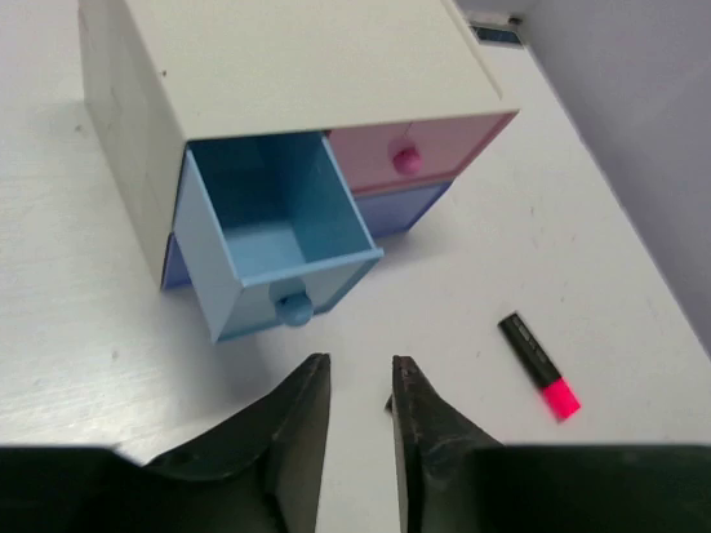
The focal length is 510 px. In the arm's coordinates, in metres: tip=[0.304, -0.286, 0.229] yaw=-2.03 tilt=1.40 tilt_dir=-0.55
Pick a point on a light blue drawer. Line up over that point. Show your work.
Light blue drawer: pixel (267, 285)
Going straight down, the gripper lands at: (219, 480)
Error right in the picture ≈ -0.018 m (measured in the arm's xy plane; from this camera angle, the point appears right of the landing spot)
Error up in the picture ≈ 0.056 m
Picture right, in the arm's axes = (cos(yaw), sin(yaw)) = (cos(-2.03), sin(-2.03)) = (-0.443, -0.896)
Picture up, in the arm's axes = (-sin(yaw), cos(yaw)) = (0.896, -0.443)
Move = error right × picture right + error up × picture up = -0.018 × (-0.443, -0.896) + 0.056 × (0.896, -0.443) = (0.058, -0.009) m
New position = tip + move = (0.304, -0.286) + (0.058, -0.009) = (0.362, -0.295) m
Distance to move = √(0.058² + (-0.009)²) = 0.059 m
Already lined up (within 0.02 m)? 0.059 ≥ 0.02, so no
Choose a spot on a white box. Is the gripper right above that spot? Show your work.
White box: pixel (298, 60)
Going straight down, the gripper lands at: (219, 480)
Error right in the picture ≈ -0.019 m (measured in the arm's xy plane; from this camera angle, the point appears right of the landing spot)
Error up in the picture ≈ 0.192 m
Picture right, in the arm's axes = (cos(yaw), sin(yaw)) = (cos(-2.03), sin(-2.03)) = (-0.443, -0.896)
Picture up, in the arm's axes = (-sin(yaw), cos(yaw)) = (0.896, -0.443)
Move = error right × picture right + error up × picture up = -0.019 × (-0.443, -0.896) + 0.192 × (0.896, -0.443) = (0.180, -0.068) m
New position = tip + move = (0.304, -0.286) + (0.180, -0.068) = (0.484, -0.354) m
Distance to move = √(0.180² + (-0.068)²) = 0.192 m
Lined up (within 0.02 m)? 0.192 ≥ 0.02, so no
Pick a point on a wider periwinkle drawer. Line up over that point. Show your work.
Wider periwinkle drawer: pixel (395, 208)
Going straight down, the gripper lands at: (219, 480)
Error right in the picture ≈ 0.096 m
Error up in the picture ≈ 0.209 m
Picture right, in the arm's axes = (cos(yaw), sin(yaw)) = (cos(-2.03), sin(-2.03)) = (-0.443, -0.896)
Picture up, in the arm's axes = (-sin(yaw), cos(yaw)) = (0.896, -0.443)
Move = error right × picture right + error up × picture up = 0.096 × (-0.443, -0.896) + 0.209 × (0.896, -0.443) = (0.145, -0.179) m
New position = tip + move = (0.304, -0.286) + (0.145, -0.179) = (0.449, -0.465) m
Distance to move = √(0.145² + (-0.179)²) = 0.230 m
Already lined up (within 0.02 m)? 0.230 ≥ 0.02, so no
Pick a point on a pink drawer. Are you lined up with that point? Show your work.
Pink drawer: pixel (453, 137)
Going straight down, the gripper lands at: (219, 480)
Error right in the picture ≈ 0.098 m
Error up in the picture ≈ 0.212 m
Picture right, in the arm's axes = (cos(yaw), sin(yaw)) = (cos(-2.03), sin(-2.03)) = (-0.443, -0.896)
Picture up, in the arm's axes = (-sin(yaw), cos(yaw)) = (0.896, -0.443)
Move = error right × picture right + error up × picture up = 0.098 × (-0.443, -0.896) + 0.212 × (0.896, -0.443) = (0.147, -0.182) m
New position = tip + move = (0.304, -0.286) + (0.147, -0.182) = (0.451, -0.468) m
Distance to move = √(0.147² + (-0.182)²) = 0.234 m
Lined up (within 0.02 m)? 0.234 ≥ 0.02, so no
